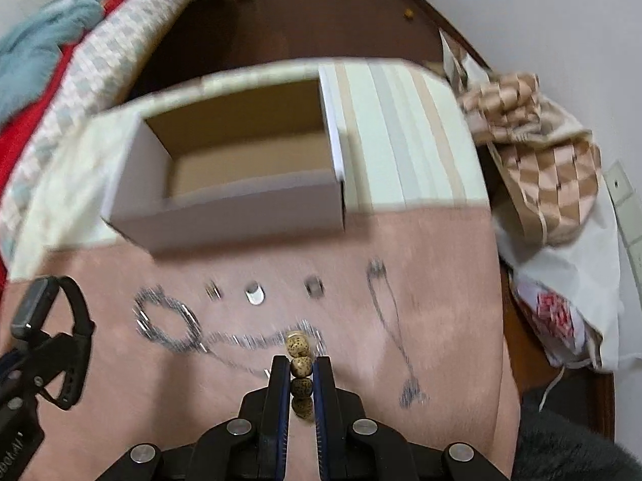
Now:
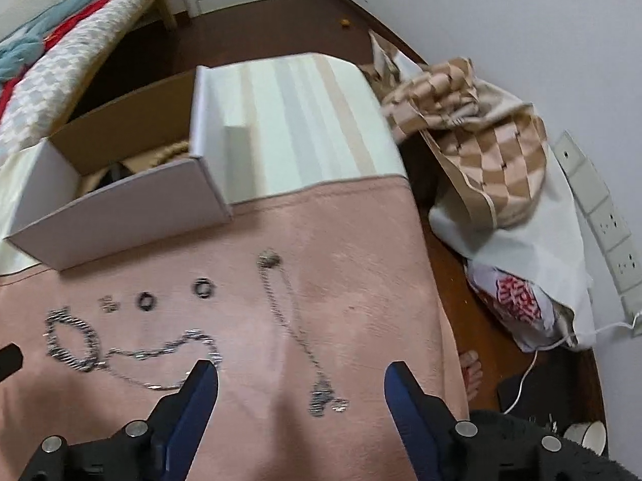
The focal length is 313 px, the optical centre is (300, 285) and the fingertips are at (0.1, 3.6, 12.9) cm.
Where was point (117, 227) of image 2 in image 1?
[232, 222]
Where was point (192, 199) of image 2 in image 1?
[318, 209]
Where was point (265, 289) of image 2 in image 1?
[371, 295]
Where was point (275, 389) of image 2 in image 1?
[373, 382]
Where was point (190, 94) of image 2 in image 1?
[319, 104]
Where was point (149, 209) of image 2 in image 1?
[273, 210]
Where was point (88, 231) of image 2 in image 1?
[200, 222]
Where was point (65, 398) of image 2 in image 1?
[158, 375]
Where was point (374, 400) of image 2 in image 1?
[451, 399]
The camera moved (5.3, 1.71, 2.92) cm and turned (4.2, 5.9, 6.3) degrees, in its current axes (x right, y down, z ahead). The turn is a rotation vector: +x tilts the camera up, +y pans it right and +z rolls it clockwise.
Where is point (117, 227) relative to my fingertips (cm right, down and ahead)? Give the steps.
Match in image 1: (232, 222)
Lens distortion: too large to triangulate
Depth by eye ≈ 19.6 cm
Right of the camera ≈ -13.3 cm
Down from the camera ≈ -4.2 cm
From the fingertips = (right, down, depth) - fingertips = (-13.3, -4.2, 19.6) - (0.1, 3.6, 12.9) = (-13.4, -7.8, 6.7) cm
Between the fingers? no
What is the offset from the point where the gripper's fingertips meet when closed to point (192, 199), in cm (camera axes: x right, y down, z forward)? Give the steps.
Match in image 1: (318, 209)
Lens distortion: too large to triangulate
Depth by eye ≈ 19.2 cm
Right of the camera ≈ -7.1 cm
Down from the camera ≈ -5.6 cm
From the fingertips = (right, down, depth) - fingertips = (-7.1, -5.6, 19.2) - (0.1, 3.6, 12.9) = (-7.2, -9.2, 6.3) cm
Between the fingers? no
